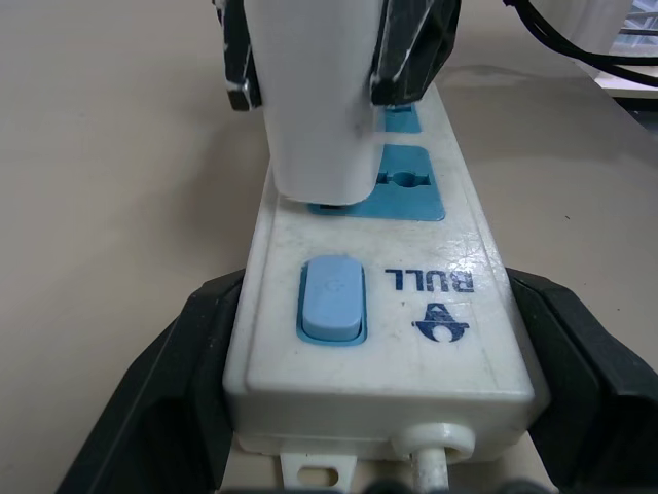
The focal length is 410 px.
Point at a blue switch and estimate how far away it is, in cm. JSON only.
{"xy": [332, 306], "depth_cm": 7.7}
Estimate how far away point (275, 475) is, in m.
0.089
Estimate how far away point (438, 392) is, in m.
0.069
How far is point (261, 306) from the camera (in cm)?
8.0
